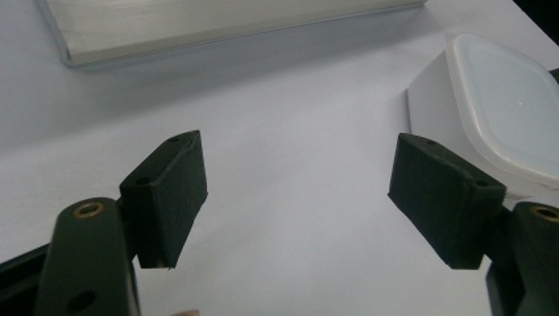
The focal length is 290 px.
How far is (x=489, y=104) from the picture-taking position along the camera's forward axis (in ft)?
0.673

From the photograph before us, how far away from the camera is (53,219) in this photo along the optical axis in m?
0.145

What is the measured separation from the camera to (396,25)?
1.063 ft

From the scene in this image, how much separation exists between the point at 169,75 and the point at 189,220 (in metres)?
0.143

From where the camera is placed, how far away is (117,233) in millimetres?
63

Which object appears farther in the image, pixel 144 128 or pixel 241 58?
pixel 241 58

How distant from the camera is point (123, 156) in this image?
0.169m

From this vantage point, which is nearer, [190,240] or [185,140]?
[185,140]

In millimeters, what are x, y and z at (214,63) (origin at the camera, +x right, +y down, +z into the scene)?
(-50, -73, 219)

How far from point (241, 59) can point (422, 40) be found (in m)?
0.227

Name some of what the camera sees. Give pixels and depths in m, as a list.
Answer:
- translucent lid (506, 112): 0.208 m

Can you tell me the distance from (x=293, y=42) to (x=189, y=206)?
207 mm

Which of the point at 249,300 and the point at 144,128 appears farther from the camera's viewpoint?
the point at 144,128

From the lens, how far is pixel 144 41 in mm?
193

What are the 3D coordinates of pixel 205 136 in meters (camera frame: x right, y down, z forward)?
(-0.050, -0.015, 0.191)

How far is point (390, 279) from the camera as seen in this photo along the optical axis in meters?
0.191

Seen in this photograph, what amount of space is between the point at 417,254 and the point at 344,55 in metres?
0.185

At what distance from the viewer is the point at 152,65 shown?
201 millimetres
